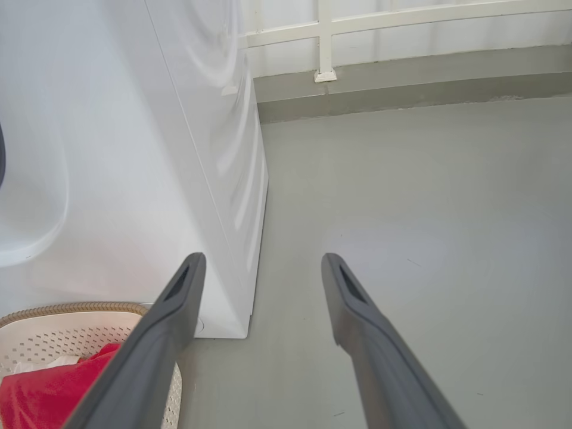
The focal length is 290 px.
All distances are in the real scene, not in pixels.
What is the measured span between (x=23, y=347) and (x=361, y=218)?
2.112 ft

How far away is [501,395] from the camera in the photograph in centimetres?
37.7

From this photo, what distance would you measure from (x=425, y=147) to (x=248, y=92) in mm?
502

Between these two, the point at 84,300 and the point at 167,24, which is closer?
the point at 167,24

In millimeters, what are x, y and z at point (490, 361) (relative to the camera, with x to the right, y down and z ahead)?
(280, 203, 410)

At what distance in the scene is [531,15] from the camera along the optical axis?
1.073 metres

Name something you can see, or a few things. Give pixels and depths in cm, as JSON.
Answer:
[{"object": "low white railing", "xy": [410, 20], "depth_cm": 97.7}, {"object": "basket", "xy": [52, 310], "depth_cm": 35.6}]

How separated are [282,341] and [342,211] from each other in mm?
323

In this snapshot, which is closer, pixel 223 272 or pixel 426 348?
pixel 223 272

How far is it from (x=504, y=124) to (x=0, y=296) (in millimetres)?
1177

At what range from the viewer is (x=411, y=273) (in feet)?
1.738

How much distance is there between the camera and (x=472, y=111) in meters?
0.932

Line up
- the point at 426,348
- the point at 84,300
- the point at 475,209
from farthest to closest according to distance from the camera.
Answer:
1. the point at 475,209
2. the point at 426,348
3. the point at 84,300

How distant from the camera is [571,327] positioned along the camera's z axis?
434 mm

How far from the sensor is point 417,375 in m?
0.063

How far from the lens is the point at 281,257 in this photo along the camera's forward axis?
0.582 m

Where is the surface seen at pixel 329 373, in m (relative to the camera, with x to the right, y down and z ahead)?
(0.062, 0.229, 0.412)

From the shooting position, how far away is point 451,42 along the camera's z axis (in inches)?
44.62
